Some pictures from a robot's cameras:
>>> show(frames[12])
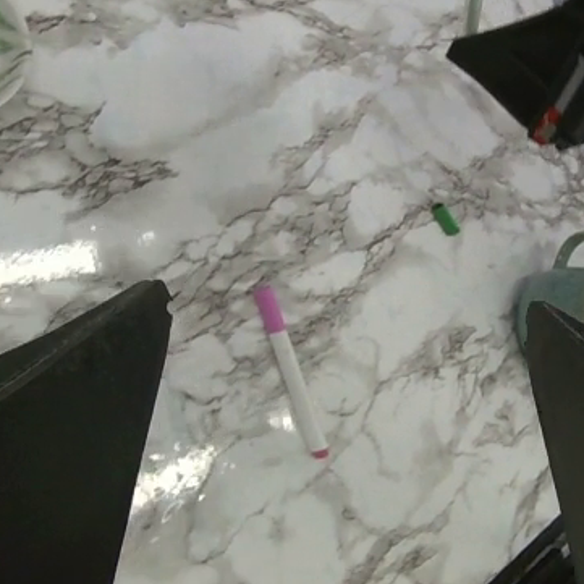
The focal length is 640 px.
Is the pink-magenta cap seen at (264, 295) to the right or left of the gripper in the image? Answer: Left.
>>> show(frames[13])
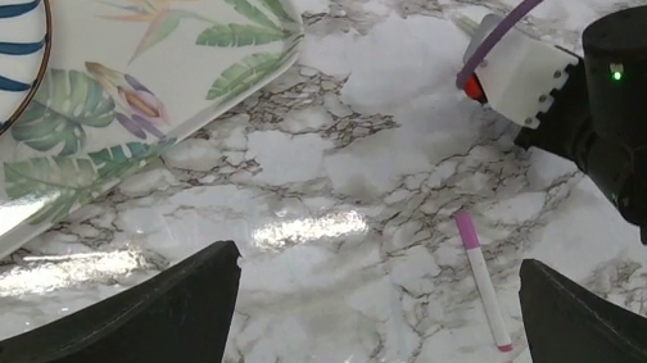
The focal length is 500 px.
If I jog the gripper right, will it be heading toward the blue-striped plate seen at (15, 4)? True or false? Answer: False.
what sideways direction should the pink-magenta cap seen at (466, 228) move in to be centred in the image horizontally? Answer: Left.
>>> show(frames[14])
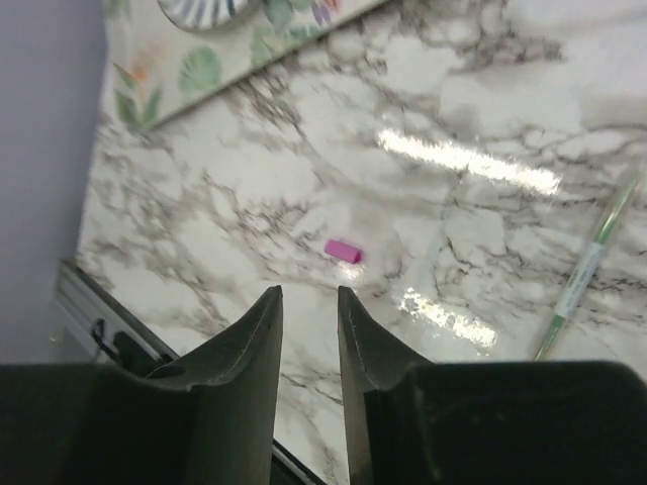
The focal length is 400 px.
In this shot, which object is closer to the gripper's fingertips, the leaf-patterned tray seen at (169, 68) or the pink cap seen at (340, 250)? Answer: The pink cap.
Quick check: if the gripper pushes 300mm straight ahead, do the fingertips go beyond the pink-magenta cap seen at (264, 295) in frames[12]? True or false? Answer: True.
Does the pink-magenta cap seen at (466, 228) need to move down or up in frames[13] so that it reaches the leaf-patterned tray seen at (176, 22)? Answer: Up.
